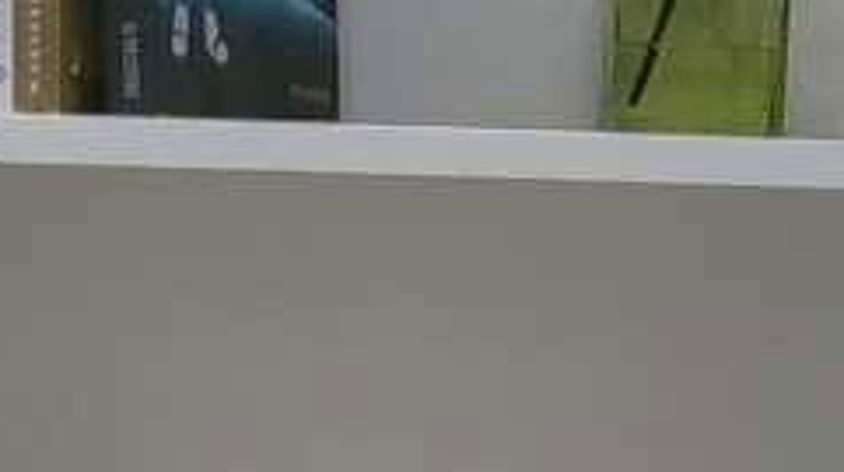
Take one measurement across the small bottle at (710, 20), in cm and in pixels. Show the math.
Real span ≈ 9.0 cm
Opposite edges: (613, 15), (788, 25)
Span in the image = √((788 − 613)² + (25 − 15)²) = 175 px
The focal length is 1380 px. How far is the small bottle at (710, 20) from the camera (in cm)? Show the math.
Depth = focal length × real span ÷ span in the image = 1380 × 9.0 ÷ 175 = 71.0 cm
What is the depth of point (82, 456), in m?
0.758
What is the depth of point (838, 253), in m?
0.758
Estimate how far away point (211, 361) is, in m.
0.754
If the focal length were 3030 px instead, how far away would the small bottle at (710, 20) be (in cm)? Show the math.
Depth = focal length × real span ÷ span in the image = 3030 × 9.0 ÷ 175 = 155.8 cm
